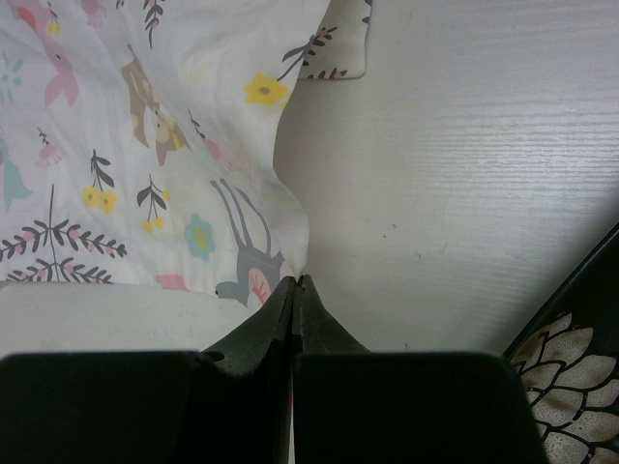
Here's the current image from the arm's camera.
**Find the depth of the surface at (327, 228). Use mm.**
198 millimetres.

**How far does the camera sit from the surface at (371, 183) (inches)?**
7.4 inches.

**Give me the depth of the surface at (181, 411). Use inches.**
1.2 inches.

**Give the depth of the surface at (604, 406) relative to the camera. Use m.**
0.148 metres.

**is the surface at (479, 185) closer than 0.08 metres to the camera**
No.

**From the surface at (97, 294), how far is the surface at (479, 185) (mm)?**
253 millimetres.

